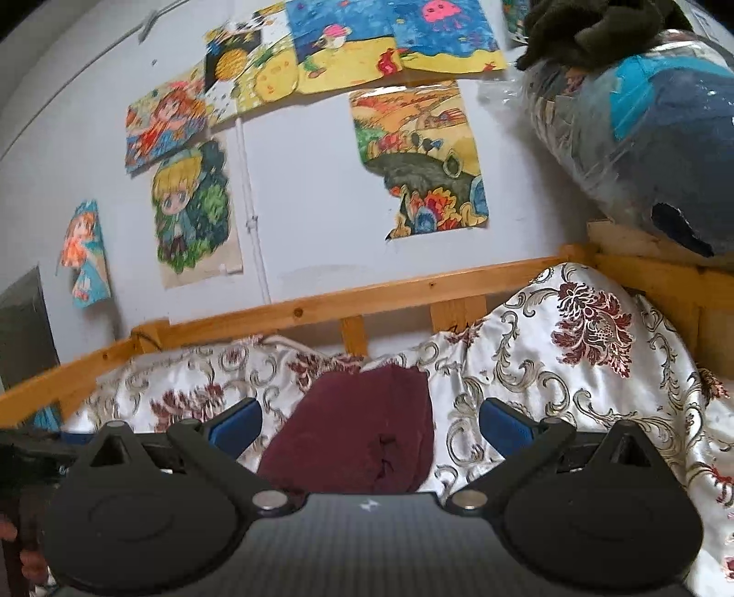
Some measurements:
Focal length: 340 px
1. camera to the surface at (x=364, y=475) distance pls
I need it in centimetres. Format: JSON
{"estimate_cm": 34.9}
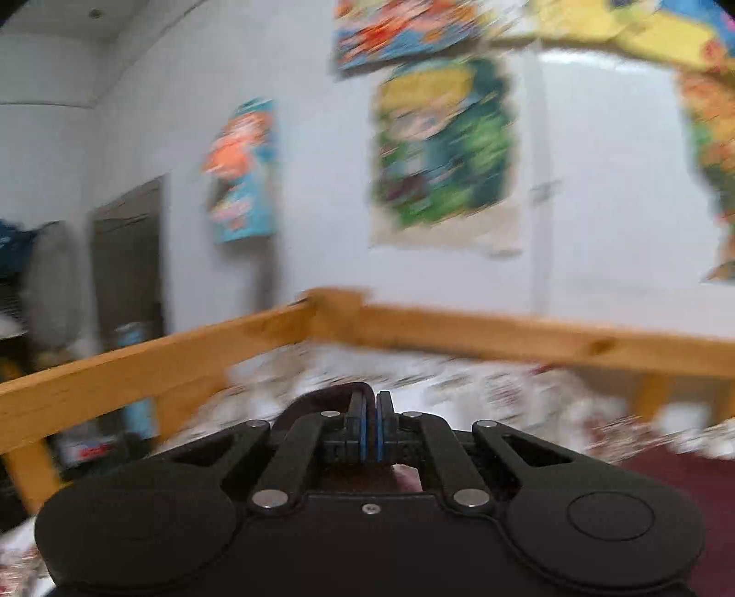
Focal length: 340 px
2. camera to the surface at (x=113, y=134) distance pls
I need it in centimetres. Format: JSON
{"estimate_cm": 102.6}
